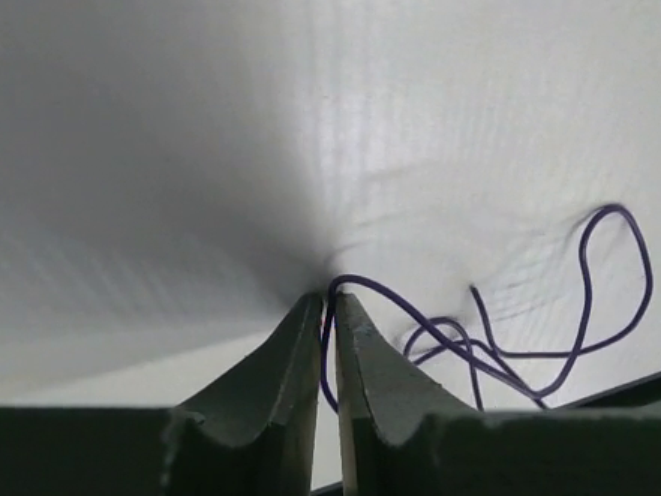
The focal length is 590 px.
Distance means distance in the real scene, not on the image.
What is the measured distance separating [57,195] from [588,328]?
0.15 metres

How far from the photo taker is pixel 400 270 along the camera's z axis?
5.18 inches

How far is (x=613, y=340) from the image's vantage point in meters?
0.19

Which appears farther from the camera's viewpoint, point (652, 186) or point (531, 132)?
point (652, 186)

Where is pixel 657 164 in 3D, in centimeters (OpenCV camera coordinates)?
(7.2, -1.8, 12.7)

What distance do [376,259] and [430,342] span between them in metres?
0.05

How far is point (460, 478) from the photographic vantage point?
3.1 cm

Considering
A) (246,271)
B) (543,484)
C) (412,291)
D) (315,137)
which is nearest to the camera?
(543,484)

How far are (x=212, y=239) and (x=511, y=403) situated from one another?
0.495 ft

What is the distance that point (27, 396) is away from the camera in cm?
13.6

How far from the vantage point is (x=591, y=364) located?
209 millimetres

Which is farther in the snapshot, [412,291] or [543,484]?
[412,291]

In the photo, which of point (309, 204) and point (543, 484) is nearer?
point (543, 484)

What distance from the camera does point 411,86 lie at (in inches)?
3.78

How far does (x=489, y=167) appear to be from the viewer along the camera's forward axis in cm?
11.3

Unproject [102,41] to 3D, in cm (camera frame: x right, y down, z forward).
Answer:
(-3.1, -2.8, 7.9)

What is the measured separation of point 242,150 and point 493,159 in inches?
1.90

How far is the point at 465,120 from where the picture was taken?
0.10 m

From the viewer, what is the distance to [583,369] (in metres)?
0.21

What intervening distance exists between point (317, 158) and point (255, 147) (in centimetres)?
1.1

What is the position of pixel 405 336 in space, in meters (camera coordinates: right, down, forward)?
(0.020, 0.023, 0.156)

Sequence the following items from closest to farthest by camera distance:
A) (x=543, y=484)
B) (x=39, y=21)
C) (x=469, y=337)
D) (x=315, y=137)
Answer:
(x=543, y=484) → (x=39, y=21) → (x=315, y=137) → (x=469, y=337)

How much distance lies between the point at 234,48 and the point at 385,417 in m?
0.06
